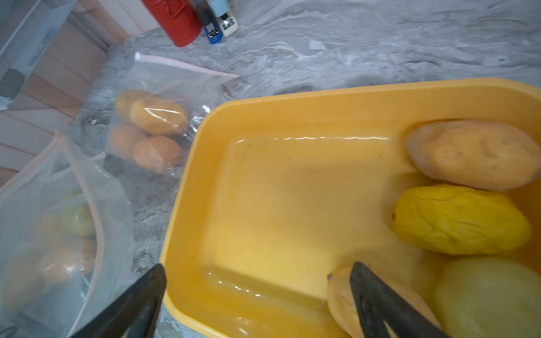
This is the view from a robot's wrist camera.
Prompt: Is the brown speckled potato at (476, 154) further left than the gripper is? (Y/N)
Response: N

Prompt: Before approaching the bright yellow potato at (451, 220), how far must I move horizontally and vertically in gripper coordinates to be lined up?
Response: right 16.3 cm / down 2.2 cm

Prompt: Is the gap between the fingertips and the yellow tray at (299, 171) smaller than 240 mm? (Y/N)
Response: Y

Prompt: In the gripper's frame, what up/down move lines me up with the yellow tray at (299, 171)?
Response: down 4.0 cm

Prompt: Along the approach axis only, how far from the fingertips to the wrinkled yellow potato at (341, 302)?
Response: 4.0 cm

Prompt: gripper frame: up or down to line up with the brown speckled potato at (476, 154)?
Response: up

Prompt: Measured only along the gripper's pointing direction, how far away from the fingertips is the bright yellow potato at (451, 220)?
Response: 6.4 cm

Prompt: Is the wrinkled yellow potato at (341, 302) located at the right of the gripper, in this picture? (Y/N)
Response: Y

